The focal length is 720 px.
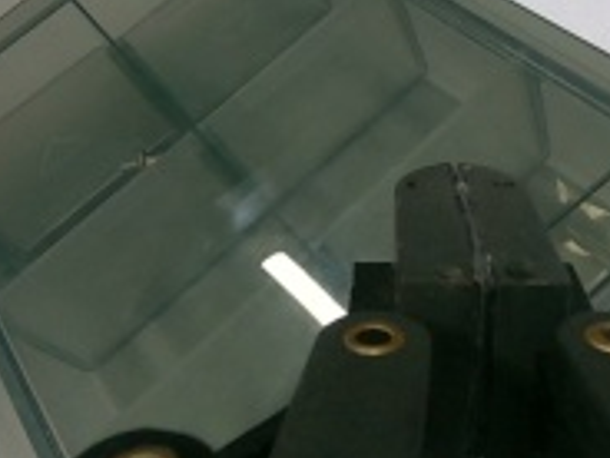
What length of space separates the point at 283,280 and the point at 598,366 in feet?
0.409

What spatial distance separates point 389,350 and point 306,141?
0.131m

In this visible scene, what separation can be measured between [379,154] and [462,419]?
0.115m

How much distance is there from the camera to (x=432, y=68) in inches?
7.54

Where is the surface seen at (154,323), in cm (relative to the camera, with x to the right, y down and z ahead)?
(-3.7, 2.3, 18.7)

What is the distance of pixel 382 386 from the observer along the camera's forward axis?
6.2 centimetres

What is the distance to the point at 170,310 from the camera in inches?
7.35

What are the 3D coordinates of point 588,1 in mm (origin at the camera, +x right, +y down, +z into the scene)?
(84, -67, 201)

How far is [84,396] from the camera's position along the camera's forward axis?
0.608 feet

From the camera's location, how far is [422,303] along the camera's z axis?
0.076 meters

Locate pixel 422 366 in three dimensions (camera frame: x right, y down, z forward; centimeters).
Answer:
(1.1, 1.2, 6.4)

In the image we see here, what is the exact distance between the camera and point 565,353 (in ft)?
0.222

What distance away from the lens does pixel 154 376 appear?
0.184 m

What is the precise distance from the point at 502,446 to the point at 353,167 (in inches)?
4.56

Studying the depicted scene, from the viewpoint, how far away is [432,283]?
76 mm

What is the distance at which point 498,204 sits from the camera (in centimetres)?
9.1
